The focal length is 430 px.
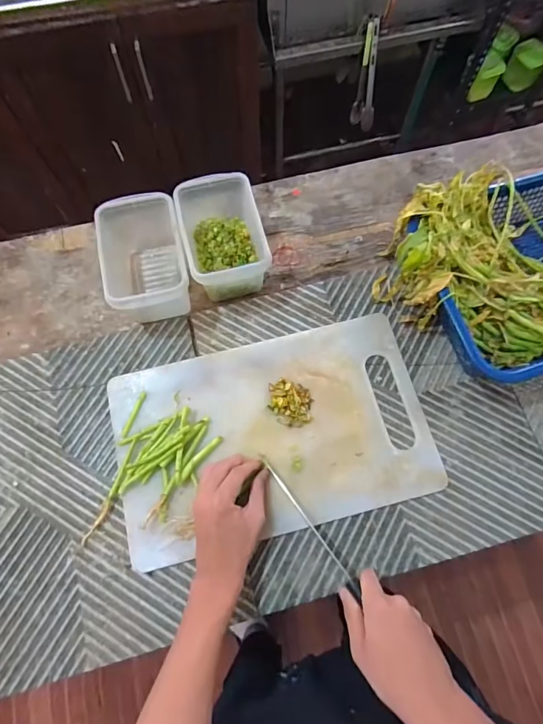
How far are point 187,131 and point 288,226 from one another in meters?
0.821

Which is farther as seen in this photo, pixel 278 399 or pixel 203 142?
pixel 203 142

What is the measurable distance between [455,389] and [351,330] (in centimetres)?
16.0

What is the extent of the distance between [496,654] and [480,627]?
8.2 cm

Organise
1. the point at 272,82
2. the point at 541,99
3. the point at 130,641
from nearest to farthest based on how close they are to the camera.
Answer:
the point at 130,641
the point at 272,82
the point at 541,99

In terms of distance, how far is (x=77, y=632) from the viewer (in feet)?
1.641

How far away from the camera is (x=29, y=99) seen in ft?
3.905

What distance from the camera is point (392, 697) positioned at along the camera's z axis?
0.387 meters

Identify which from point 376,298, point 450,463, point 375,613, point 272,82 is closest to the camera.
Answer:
point 375,613

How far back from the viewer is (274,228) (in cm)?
67.3

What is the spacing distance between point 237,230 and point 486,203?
1.119 ft

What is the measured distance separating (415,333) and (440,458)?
172 millimetres

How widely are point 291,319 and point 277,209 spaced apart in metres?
0.192

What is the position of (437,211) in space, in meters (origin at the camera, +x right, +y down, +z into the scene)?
(0.207, -0.188, 0.538)

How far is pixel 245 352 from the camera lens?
0.595m

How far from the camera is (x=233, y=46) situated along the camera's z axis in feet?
3.671

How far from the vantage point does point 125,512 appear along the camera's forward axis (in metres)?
0.533

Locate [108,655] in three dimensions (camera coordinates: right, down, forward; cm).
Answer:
(-18.5, 33.3, 49.0)

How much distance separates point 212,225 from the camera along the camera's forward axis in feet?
2.117

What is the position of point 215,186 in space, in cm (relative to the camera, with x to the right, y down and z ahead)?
(-7.6, -24.0, 59.1)

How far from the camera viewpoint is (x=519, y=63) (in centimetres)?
131.9

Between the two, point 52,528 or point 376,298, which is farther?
point 376,298

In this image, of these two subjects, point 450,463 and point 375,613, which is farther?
point 450,463
